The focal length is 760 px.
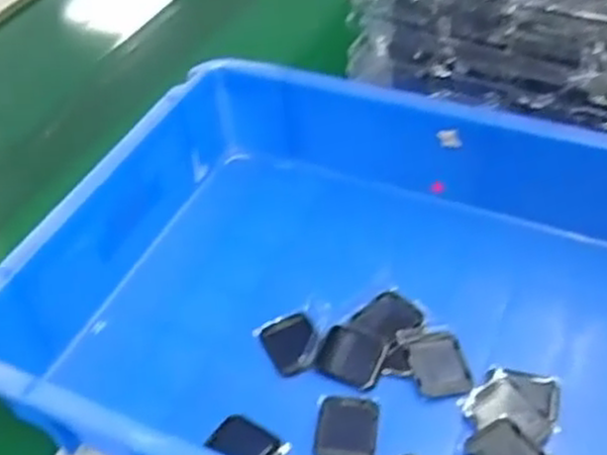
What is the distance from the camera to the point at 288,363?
1.477 ft

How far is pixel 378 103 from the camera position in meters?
0.524

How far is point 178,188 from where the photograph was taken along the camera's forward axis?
546 millimetres

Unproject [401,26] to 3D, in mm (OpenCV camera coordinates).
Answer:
(72, -147, 553)

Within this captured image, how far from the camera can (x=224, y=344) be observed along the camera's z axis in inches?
18.42

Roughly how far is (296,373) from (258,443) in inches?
1.94

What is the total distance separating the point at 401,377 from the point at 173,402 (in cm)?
13.1

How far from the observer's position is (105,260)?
0.486 meters

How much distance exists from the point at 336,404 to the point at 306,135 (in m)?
0.219

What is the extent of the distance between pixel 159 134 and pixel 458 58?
0.717ft

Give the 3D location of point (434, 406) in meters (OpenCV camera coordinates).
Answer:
(0.073, 0.099, 0.419)

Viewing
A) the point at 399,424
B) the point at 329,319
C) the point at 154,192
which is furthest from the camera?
the point at 154,192

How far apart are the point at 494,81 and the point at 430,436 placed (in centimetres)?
25.8

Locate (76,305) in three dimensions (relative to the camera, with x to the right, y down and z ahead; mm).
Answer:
(-141, 48, 471)

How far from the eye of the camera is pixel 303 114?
555mm

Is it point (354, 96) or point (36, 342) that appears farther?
point (354, 96)

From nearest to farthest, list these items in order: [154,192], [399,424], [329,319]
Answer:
1. [399,424]
2. [329,319]
3. [154,192]

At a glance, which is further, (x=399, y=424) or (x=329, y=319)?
(x=329, y=319)

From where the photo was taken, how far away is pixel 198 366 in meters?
0.454

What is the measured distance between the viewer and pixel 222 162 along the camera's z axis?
582 mm

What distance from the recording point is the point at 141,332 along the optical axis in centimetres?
47.5

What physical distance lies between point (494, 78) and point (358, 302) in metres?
0.191
